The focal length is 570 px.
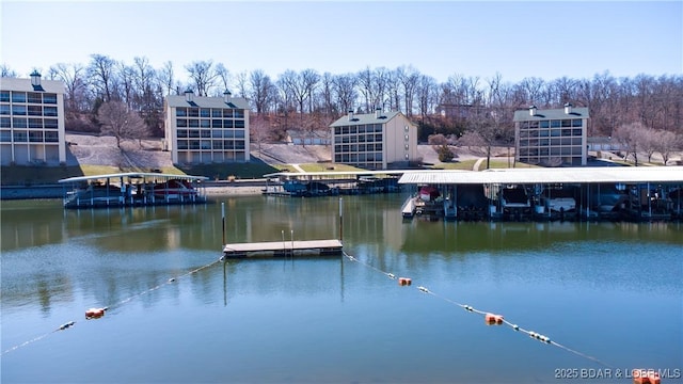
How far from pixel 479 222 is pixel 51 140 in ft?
184

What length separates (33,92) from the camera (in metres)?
68.6

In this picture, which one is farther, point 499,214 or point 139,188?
point 139,188

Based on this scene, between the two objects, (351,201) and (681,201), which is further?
(351,201)

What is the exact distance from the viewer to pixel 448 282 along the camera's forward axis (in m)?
21.1

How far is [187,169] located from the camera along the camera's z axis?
2926 inches

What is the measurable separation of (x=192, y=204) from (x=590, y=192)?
3416 cm

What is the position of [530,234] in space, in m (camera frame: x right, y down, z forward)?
(10.57, 2.35, 31.73)

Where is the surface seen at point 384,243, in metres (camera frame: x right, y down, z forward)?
(2.27, 2.72, 29.94)

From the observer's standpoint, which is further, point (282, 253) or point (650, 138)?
point (650, 138)

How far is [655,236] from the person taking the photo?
30.3m

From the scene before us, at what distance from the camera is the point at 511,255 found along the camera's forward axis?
2589 centimetres

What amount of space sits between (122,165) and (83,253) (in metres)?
47.8

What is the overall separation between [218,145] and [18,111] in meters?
24.3

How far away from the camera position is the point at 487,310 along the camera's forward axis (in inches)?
687

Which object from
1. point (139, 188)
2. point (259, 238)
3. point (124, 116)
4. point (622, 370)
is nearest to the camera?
point (622, 370)

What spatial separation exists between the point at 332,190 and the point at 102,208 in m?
24.7

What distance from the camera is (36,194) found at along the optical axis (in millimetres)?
60188

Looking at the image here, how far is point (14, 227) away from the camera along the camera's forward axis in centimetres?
3778

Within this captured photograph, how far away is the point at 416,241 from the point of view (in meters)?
30.3

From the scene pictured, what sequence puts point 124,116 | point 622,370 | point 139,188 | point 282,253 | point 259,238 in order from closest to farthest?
point 622,370
point 282,253
point 259,238
point 139,188
point 124,116

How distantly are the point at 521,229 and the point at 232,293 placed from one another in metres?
19.5

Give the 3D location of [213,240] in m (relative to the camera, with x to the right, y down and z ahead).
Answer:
(-7.03, 2.68, 31.38)
